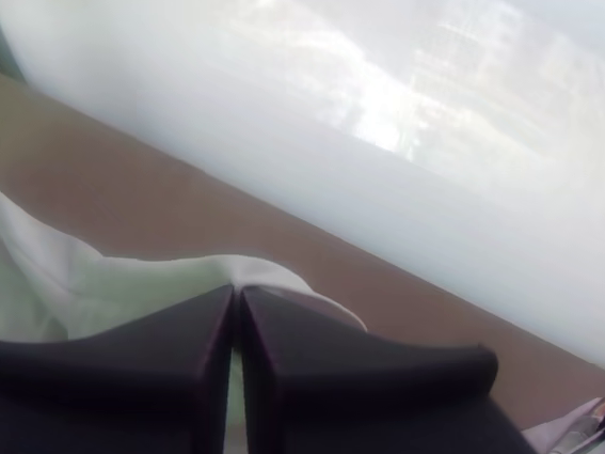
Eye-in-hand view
- Could you figure out which of the surface at x=51, y=214 and the surface at x=303, y=139 is farther away? Reply in plain English.
- The surface at x=303, y=139 sits farther back.
- Looking at this photo, is the surface at x=208, y=199 or the surface at x=328, y=178 farther from where the picture was taken? Reply in plain English.
- The surface at x=328, y=178, I'd say.
- The surface at x=499, y=3 and the surface at x=417, y=246: which is further from the camera? Reply in plain English.
- The surface at x=417, y=246 is the farther one.
- Tell me how far into the scene the surface at x=44, y=206 sits, measured from the camera. Answer in cm. Reply in plain English.
- The surface at x=44, y=206 sits about 30.5 centimetres away.
- For the log: distance between the surface at x=328, y=178 and the surface at x=44, y=206? Answer in cm. Reply in plain English.
- Roughly 42.8 centimetres.
- Give an estimate of the distance between the surface at x=499, y=3 and the surface at x=303, y=139. Answer in cm. Reply in plain English.
- roughly 35.9 centimetres
- How much is the distance from the surface at x=51, y=214 to the surface at x=417, y=246? Answer in cm. Reply in plain English.
- I'd say 54.5 centimetres.
